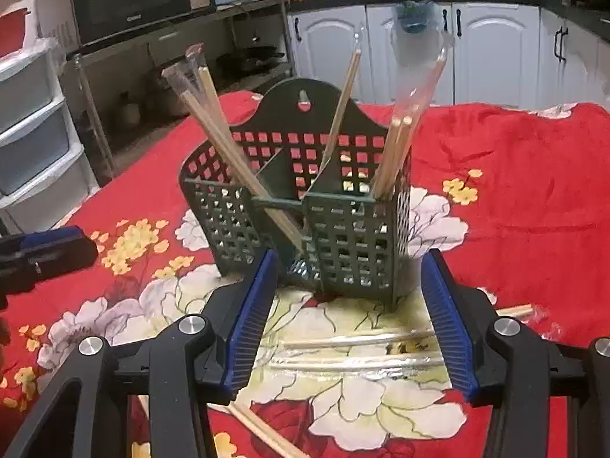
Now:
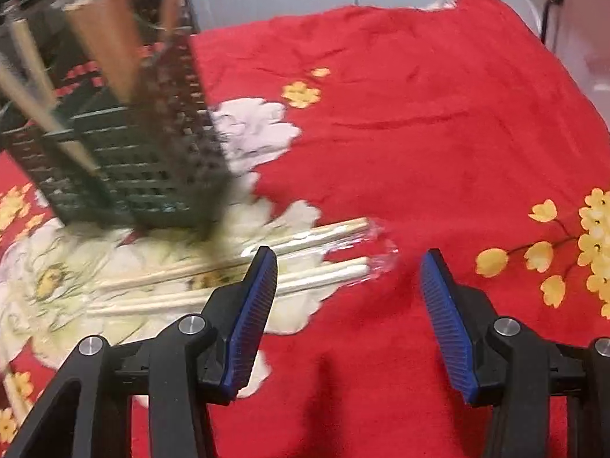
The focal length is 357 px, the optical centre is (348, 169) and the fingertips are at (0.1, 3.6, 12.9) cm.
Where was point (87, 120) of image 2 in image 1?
[320, 200]
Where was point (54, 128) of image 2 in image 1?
[261, 193]
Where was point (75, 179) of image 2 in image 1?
[269, 241]
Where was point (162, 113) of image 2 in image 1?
[397, 208]
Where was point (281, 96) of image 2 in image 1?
[442, 190]
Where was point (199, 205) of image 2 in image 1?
[394, 283]
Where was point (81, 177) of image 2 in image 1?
[277, 241]
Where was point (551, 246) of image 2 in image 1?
out of view
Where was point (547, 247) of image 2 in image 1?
out of view
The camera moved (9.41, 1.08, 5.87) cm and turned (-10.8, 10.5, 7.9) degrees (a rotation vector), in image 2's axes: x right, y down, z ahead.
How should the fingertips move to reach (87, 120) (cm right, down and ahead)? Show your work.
Same point in image 1: (320, 200)
Lens distortion: too large to triangulate
Depth by eye ≈ 16.5 cm
Right of the camera ≈ -15.2 cm
Down from the camera ≈ -2.8 cm
Offset = (right, down, depth) - fingertips = (-15.2, -2.8, 16.5) - (0.1, 3.6, 12.9) = (-15.3, -6.4, 3.6) cm
Would closing now pinch that exact spot? no
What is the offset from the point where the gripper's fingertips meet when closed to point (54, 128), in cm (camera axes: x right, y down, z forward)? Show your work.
Same point in image 1: (261, 193)
Lens distortion: too large to triangulate
Depth by eye ≈ 18.3 cm
Right of the camera ≈ -20.5 cm
Down from the camera ≈ -2.9 cm
Offset = (right, down, depth) - fingertips = (-20.5, -2.9, 18.3) - (0.1, 3.6, 12.9) = (-20.6, -6.5, 5.4) cm
Would closing now pinch that exact spot? no
